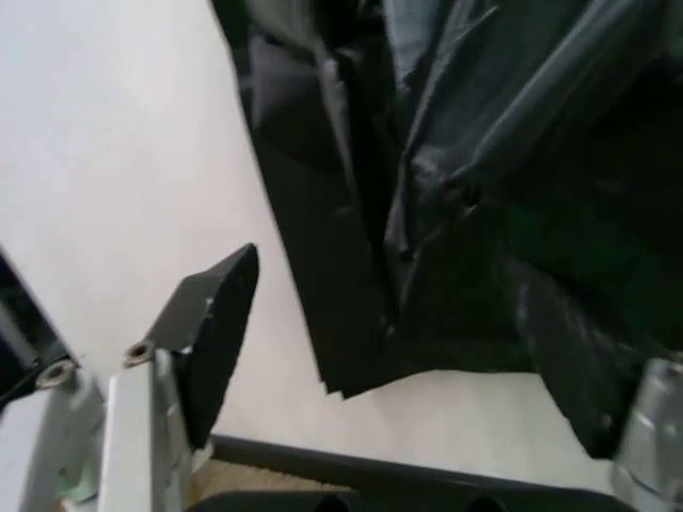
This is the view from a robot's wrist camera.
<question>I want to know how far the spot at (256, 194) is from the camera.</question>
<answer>358 mm</answer>
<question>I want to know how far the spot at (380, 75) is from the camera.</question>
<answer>211 mm</answer>
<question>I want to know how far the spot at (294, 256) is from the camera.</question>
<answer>298 mm</answer>
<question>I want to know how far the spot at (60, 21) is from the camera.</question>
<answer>351 mm</answer>
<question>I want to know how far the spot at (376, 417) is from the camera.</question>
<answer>438 mm</answer>
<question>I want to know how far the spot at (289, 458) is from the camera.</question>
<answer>537 mm</answer>
